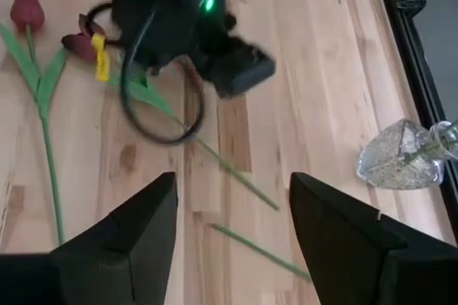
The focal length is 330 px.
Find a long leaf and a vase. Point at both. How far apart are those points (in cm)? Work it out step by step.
Long leaf: at (19, 55), depth ≈ 37.4 cm
Vase: at (404, 155), depth ≈ 38.9 cm
Difference in the image plane ≈ 46.5 cm
Depth difference = 38.9 - 37.4 = 1.5 cm
Straight-line distance = √(difference in the image plane² + depth difference²) = √(46.5² + 1.5²) = 46.5 cm
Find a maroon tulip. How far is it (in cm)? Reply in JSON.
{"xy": [26, 12], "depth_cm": 37.3}
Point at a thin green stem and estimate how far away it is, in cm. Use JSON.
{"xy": [240, 239], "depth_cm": 37.8}
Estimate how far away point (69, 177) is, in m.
0.35
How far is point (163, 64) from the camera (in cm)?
32.1
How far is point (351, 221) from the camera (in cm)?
7.2
